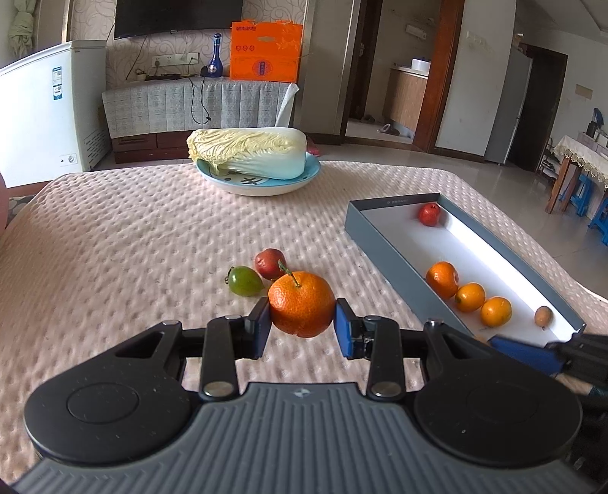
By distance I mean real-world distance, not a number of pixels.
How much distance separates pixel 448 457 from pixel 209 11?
84.28 inches

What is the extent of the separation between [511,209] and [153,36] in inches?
118.45

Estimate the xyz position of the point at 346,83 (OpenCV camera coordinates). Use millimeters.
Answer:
(332, -1192, 1939)

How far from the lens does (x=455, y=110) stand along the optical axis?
2272 millimetres

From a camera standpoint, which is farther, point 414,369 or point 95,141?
point 95,141

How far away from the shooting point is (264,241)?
328 millimetres

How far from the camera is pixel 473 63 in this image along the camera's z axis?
1.973 metres

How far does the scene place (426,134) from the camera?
2473 mm

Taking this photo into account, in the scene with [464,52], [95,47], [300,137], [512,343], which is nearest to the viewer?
[512,343]

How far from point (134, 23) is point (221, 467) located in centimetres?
223.9

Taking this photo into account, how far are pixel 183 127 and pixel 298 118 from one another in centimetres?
88.9

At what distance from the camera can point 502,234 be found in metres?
0.415

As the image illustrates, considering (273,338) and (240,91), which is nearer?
(273,338)

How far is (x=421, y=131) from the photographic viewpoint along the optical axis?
99.71 inches

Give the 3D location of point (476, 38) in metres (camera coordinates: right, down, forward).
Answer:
(1.646, -1.897, 1.804)

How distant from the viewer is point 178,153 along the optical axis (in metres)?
1.601

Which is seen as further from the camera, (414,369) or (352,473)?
(414,369)

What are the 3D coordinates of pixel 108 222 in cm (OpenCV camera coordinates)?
(-26.3, -2.2, 31.8)

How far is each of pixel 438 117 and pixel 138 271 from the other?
2.757 metres

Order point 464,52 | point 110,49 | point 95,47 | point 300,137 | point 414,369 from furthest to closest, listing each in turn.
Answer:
point 464,52, point 110,49, point 95,47, point 300,137, point 414,369

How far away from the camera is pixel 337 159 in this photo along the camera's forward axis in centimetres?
201.0

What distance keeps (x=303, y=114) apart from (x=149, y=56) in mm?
1265

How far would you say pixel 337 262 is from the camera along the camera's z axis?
312 mm
